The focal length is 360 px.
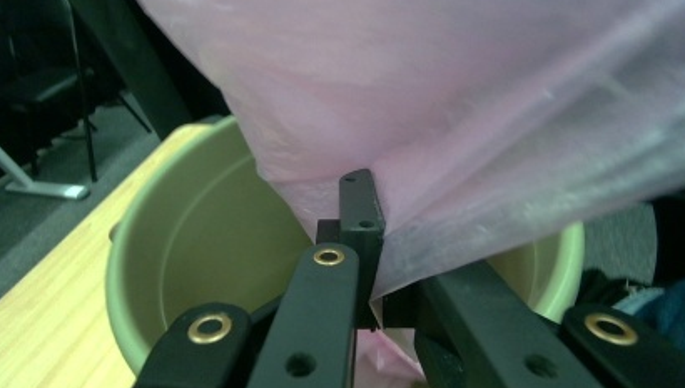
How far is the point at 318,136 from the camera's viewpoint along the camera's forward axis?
0.129m

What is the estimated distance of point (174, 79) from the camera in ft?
4.921

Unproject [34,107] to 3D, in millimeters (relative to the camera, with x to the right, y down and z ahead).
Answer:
(-1361, -380, 1583)

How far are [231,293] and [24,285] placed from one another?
0.365 metres

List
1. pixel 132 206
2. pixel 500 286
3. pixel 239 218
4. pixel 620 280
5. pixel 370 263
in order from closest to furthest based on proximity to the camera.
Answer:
pixel 500 286 → pixel 370 263 → pixel 132 206 → pixel 239 218 → pixel 620 280

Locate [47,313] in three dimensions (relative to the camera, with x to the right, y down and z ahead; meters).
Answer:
(-0.327, 0.133, 0.397)

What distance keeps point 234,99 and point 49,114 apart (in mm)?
2490

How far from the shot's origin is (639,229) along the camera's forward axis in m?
1.115

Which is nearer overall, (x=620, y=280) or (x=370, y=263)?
(x=370, y=263)

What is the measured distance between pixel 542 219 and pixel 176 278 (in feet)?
0.629

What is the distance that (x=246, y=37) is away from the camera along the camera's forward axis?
0.120 metres

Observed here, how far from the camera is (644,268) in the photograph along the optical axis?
1.020 meters

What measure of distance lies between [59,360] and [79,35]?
5.980 feet

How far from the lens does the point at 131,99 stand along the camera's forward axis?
2.155 metres

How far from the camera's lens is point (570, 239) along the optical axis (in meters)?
0.136

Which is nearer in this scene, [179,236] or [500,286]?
[500,286]

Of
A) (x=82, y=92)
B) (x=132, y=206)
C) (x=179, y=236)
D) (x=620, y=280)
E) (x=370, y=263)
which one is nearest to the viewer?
(x=370, y=263)

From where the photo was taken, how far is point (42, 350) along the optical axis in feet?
1.192

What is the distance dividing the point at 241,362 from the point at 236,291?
21.2cm

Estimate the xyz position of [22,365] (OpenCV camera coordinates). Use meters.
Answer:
(-0.317, 0.170, 0.355)

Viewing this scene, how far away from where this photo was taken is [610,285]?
395 mm

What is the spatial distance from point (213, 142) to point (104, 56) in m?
1.994

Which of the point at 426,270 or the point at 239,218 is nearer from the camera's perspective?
the point at 426,270
